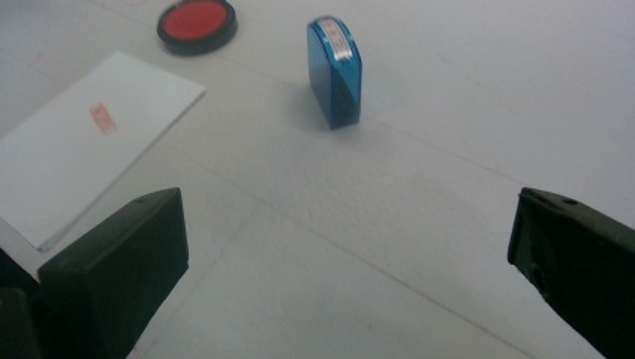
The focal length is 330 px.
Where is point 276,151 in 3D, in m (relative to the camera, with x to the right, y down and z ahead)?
(-0.027, -0.018, 0.221)

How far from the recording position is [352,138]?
22.3 centimetres

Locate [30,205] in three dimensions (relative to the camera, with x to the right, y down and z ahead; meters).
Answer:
(-0.188, 0.018, 0.212)

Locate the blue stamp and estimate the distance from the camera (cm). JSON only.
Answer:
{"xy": [334, 71], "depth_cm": 18.7}

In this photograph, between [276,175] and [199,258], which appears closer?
[199,258]

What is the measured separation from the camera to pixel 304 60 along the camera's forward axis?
0.266 meters

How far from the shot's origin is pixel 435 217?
19.1 centimetres

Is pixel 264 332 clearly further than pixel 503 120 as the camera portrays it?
No

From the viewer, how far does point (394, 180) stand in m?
0.204

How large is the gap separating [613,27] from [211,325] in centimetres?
37.0

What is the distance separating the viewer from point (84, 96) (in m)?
0.261

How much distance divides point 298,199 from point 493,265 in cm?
11.5

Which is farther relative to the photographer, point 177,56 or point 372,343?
point 177,56

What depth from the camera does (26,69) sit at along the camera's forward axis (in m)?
0.282

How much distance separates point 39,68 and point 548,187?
0.407 metres

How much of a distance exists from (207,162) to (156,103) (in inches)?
2.96

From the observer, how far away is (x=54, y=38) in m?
0.303

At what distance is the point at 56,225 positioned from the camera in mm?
203
